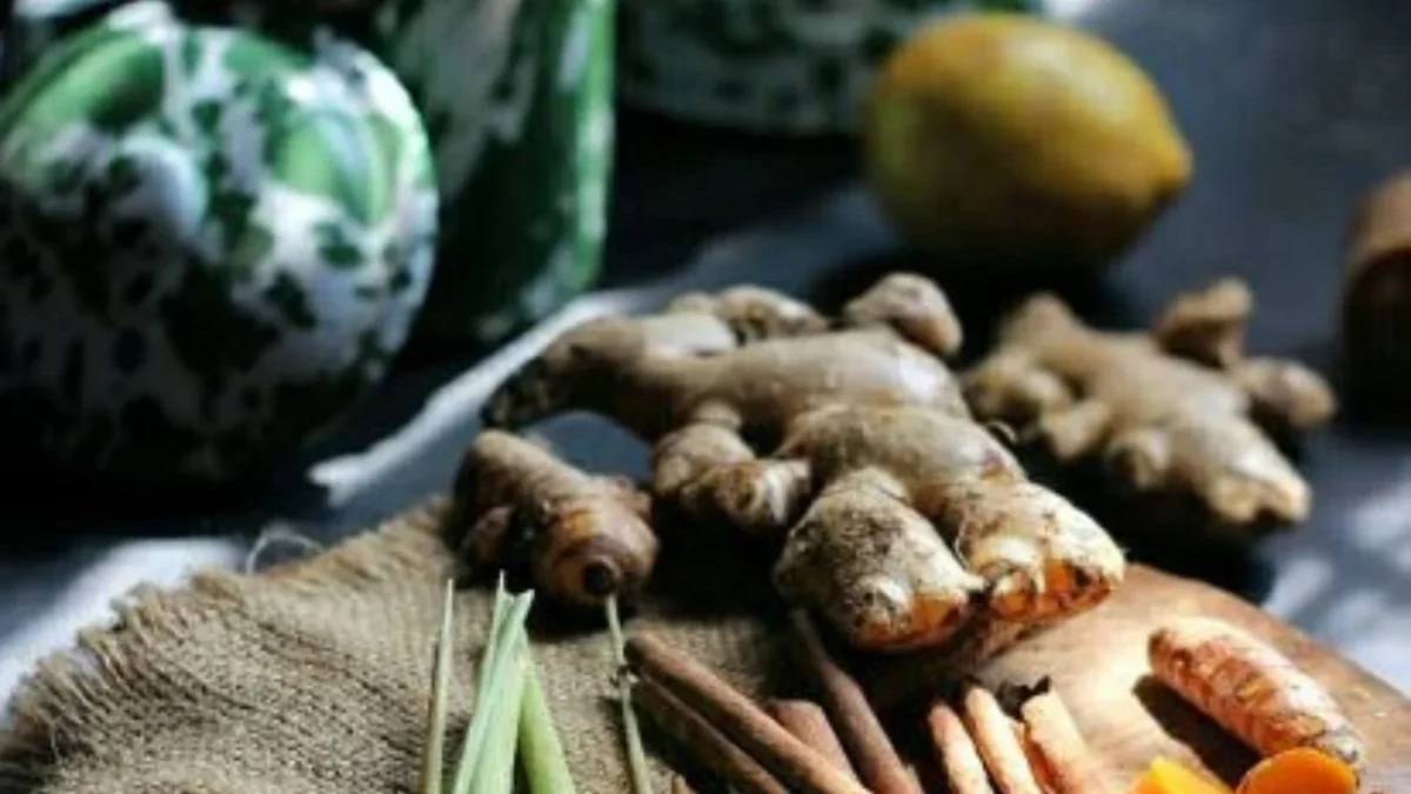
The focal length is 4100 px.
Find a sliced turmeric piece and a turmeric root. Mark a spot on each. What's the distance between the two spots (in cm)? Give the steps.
Sliced turmeric piece: at (1251, 688), depth ≈ 78.0 cm
Turmeric root: at (831, 455), depth ≈ 83.9 cm
Difference across the image ≈ 8.9 cm
Depth difference = 83.9 - 78.0 = 5.9 cm
Straight-line distance = √(difference across the image² + depth difference²) = √(8.9² + 5.9²) = 10.7 cm
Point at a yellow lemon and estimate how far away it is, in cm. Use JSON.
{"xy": [1018, 142], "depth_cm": 99.9}
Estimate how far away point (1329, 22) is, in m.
1.240
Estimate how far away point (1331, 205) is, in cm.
111.2
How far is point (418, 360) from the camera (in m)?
1.007
